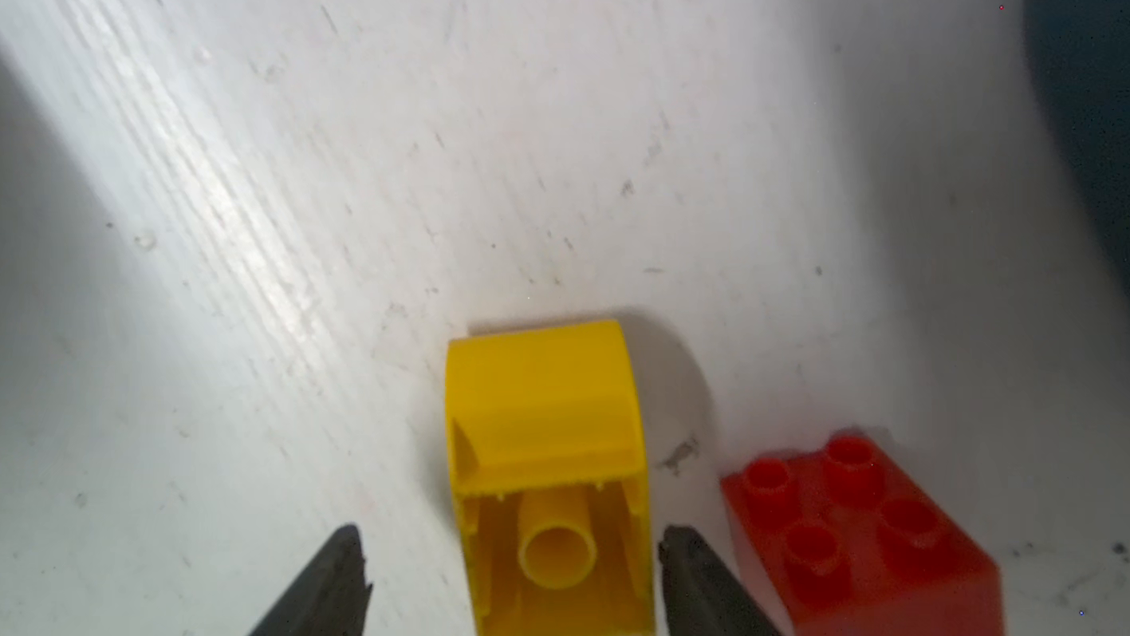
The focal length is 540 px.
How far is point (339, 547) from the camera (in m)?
0.084
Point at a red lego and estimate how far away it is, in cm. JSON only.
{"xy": [888, 586], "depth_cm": 8.3}
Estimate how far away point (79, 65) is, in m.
0.090
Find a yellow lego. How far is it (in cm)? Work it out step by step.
Position in the image: (542, 413)
Opposite edges: (455, 506), (647, 481)
Span in the image = √((647 − 455)² + (506 − 481)²) = 194 px
Physical span ≈ 3.2 cm
Distance from the camera = focal length × physical span ÷ span in the image = 540 × 3.2 ÷ 194 = 8.9 cm
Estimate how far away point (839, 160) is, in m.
0.095
